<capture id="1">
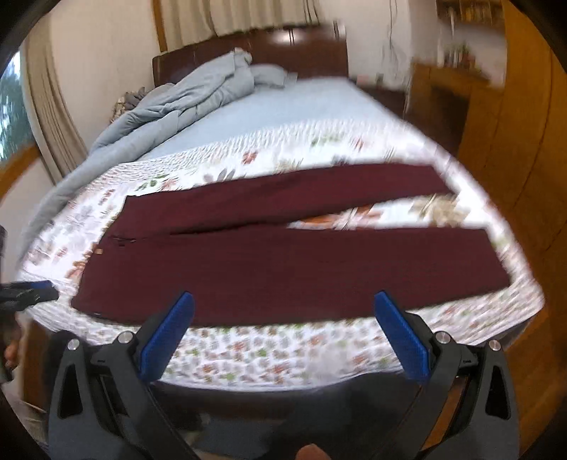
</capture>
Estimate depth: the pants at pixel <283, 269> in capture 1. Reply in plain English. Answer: It's roughly 319 mm from the lens.
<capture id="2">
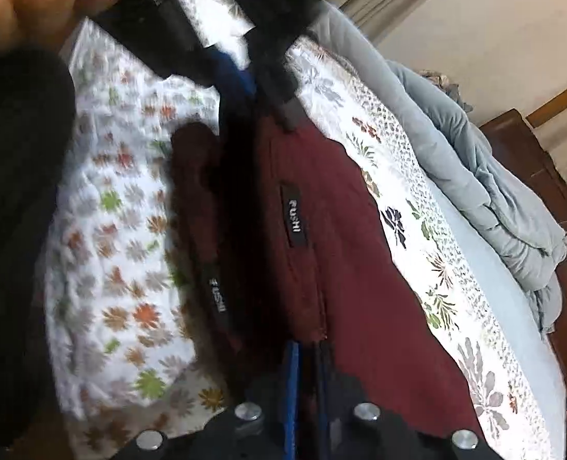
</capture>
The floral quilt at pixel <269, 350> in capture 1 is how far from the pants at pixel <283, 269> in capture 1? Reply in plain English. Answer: 120 mm
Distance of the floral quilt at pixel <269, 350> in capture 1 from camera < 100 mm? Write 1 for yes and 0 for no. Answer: 0
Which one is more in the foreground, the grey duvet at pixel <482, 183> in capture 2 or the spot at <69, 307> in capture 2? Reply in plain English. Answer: The spot at <69, 307> in capture 2 is the nearer one.
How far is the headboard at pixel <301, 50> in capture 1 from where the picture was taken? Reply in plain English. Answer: Around 1372 mm.
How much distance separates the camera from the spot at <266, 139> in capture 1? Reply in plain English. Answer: 687 mm.
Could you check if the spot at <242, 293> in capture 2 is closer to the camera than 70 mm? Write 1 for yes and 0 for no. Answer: 0
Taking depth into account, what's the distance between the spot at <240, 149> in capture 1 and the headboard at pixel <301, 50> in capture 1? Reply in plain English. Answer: Estimated: 1477 mm.
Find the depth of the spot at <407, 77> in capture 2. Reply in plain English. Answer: 1066 mm, roughly.
